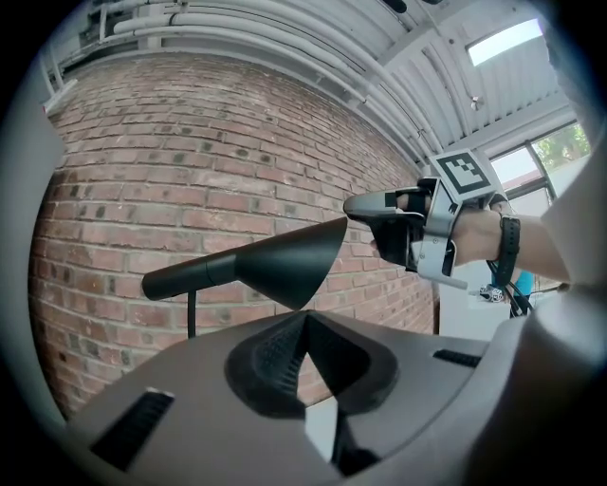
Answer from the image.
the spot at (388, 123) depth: 106.0cm.
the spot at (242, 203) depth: 36.9cm.
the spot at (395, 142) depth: 132.4cm.
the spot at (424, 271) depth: 13.1cm.
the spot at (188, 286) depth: 15.4cm.
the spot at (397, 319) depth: 63.2cm.
